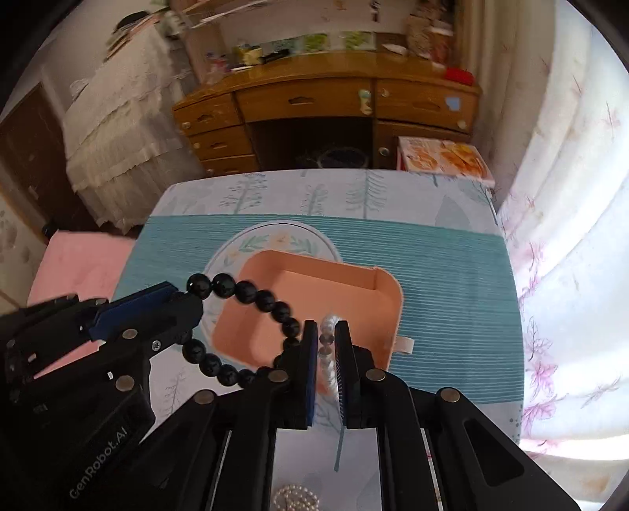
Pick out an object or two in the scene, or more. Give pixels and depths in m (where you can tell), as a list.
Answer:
- tray (346, 291): 0.302 m
- white pearl bracelet (326, 350)

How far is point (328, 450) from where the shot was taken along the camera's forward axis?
0.703ft

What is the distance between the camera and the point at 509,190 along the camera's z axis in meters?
0.477

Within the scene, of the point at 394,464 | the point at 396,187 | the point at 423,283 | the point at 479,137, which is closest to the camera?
the point at 394,464

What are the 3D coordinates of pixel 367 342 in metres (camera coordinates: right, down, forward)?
(0.049, 0.083, 0.265)

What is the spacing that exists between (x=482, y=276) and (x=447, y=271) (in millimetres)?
56

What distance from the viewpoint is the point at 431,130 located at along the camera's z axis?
654 millimetres

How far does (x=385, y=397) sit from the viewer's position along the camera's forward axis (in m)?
0.064

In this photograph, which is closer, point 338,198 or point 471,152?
point 338,198

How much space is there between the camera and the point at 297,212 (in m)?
0.385

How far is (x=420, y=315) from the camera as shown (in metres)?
0.277

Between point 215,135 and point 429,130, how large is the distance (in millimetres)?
844

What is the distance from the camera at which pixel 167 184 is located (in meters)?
1.001

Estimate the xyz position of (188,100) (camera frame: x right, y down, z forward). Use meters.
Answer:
(-0.576, -0.714, 0.708)

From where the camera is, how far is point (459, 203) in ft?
1.153

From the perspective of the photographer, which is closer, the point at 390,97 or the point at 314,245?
the point at 314,245

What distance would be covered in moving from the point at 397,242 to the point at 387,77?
0.586 metres

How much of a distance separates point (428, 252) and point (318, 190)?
0.211 m
